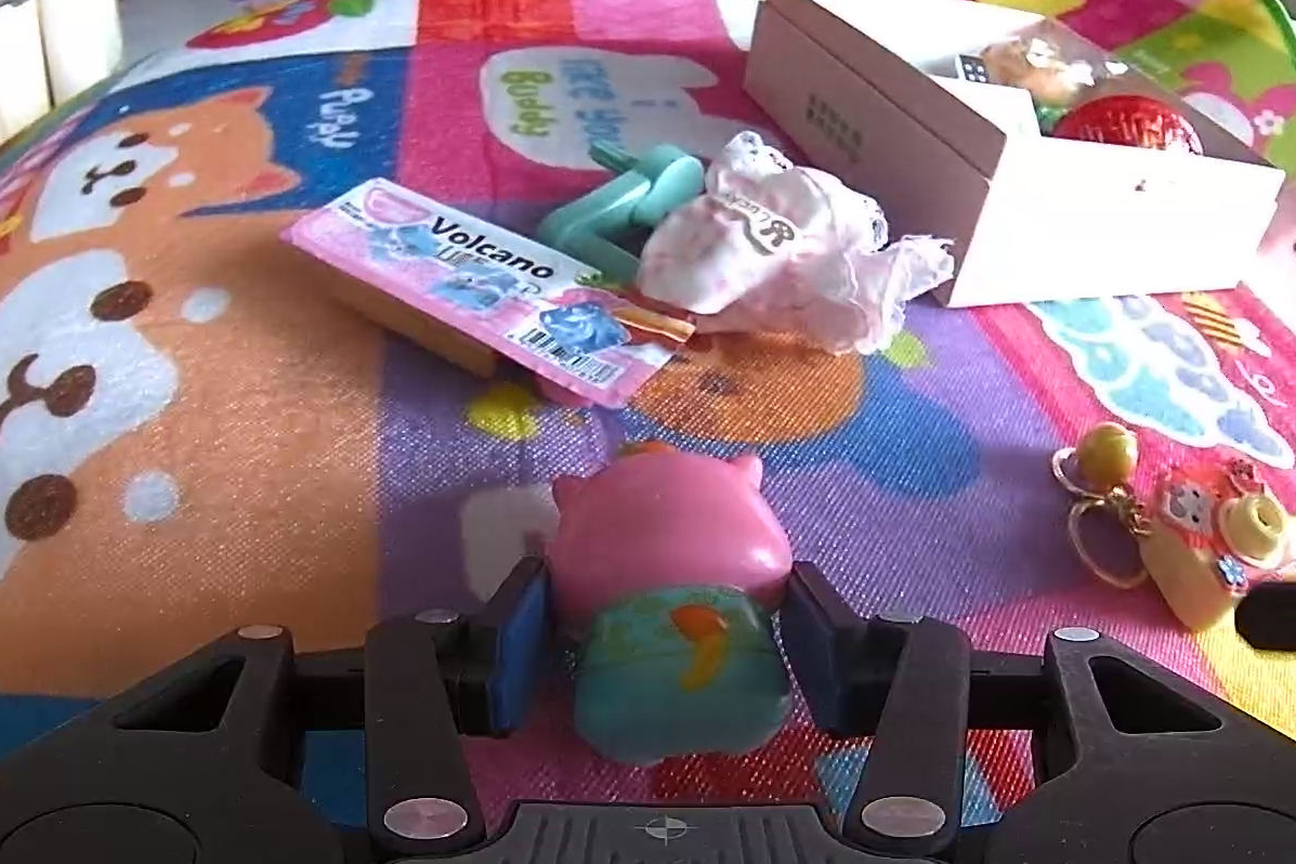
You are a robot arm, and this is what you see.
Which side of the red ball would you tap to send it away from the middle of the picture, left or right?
Left
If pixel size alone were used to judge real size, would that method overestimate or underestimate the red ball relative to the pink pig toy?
Underestimate
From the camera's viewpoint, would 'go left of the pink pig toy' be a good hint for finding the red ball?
No
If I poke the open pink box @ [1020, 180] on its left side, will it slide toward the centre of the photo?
No
